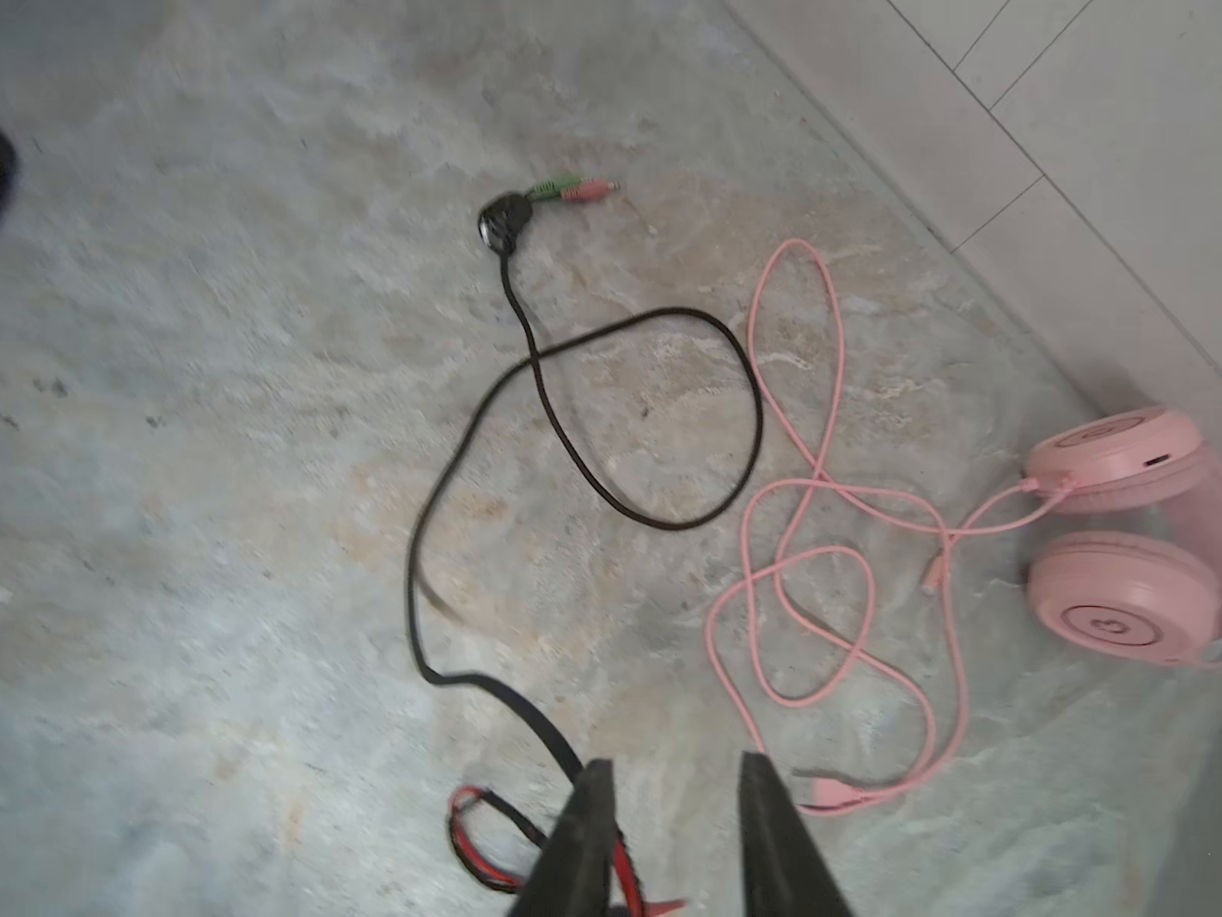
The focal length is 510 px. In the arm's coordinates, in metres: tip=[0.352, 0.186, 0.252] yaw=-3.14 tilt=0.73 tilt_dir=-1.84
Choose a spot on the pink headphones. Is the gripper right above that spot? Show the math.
Pink headphones: pixel (1151, 600)
Going straight down, the gripper lands at: (579, 672)
Error right in the image ≈ 0.341 m
Error up in the image ≈ 0.039 m
Image right, in the arm's axes = (cos(yaw), sin(yaw)) = (cos(-3.14), sin(-3.14)) = (-1.000, -0.002)
Image up, in the arm's axes = (-sin(yaw), cos(yaw)) = (0.002, -1.000)
Move = error right × image right + error up × image up = 0.341 × (-1.000, -0.002) + 0.039 × (0.002, -1.000) = (-0.341, -0.040) m
Target = tip + move = (0.352, 0.186) + (-0.341, -0.040) = (0.011, 0.146) m
Length of the move = √((-0.341)² + (-0.040)²) = 0.343 m
Lined up (within 0.02 m)? 0.343 ≥ 0.02, so no
